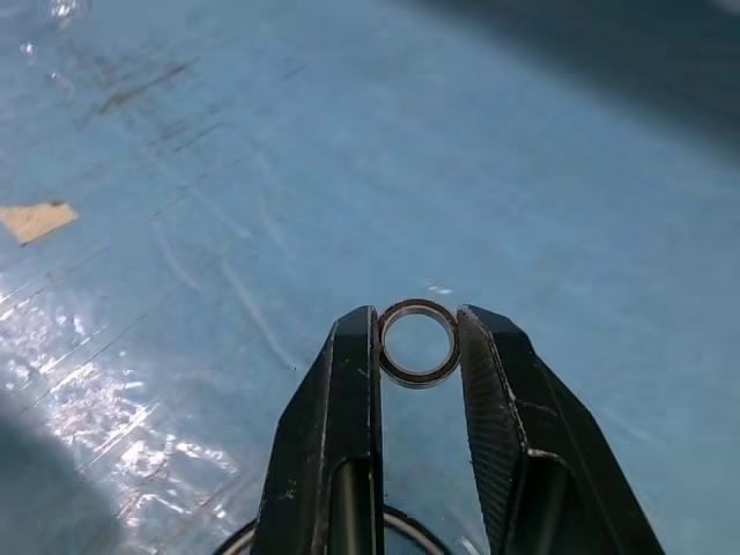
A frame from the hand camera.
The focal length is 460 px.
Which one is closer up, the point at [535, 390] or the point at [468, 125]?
The point at [535, 390].
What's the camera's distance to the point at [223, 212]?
0.219 m.
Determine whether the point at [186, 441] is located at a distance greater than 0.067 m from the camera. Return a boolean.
True
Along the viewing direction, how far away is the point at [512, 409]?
0.067 m.
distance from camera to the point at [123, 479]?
0.154 m.
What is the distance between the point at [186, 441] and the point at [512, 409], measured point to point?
0.133 m.
